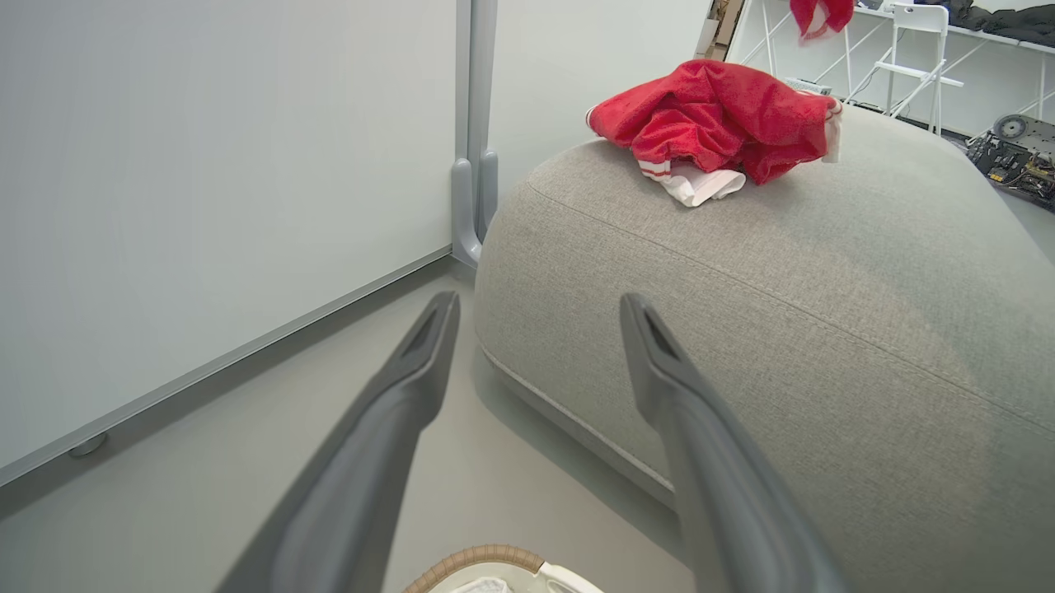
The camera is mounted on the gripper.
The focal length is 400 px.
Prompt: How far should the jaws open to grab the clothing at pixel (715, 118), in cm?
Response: That'd be about 9.2 cm.

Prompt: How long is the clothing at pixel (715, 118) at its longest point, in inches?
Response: Best guess, 9.1 in.

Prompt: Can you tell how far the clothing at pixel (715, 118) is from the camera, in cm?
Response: Around 34.7 cm.

